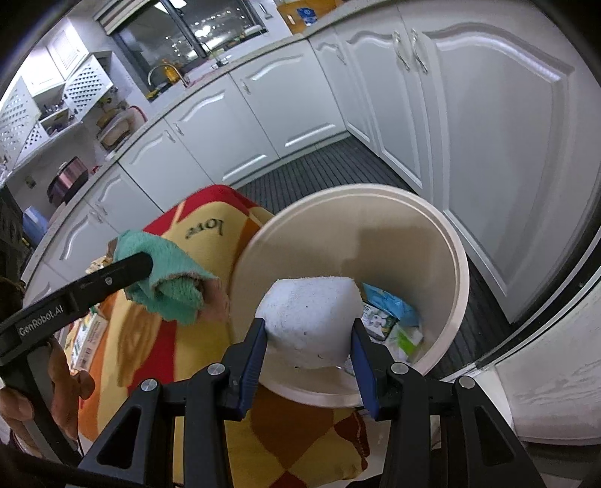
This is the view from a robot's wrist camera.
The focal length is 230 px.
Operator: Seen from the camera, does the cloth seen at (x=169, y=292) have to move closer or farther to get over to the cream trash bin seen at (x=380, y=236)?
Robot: farther
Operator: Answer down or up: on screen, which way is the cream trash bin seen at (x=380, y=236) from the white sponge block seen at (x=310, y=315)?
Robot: up
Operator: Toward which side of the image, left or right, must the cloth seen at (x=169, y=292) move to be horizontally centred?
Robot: right
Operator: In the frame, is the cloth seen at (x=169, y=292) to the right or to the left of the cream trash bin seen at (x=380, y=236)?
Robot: left
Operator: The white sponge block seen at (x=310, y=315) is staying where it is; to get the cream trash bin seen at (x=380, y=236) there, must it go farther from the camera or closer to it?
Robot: closer
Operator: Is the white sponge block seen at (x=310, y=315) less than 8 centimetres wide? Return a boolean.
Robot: true
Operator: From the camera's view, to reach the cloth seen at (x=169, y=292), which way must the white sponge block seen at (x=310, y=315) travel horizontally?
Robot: left
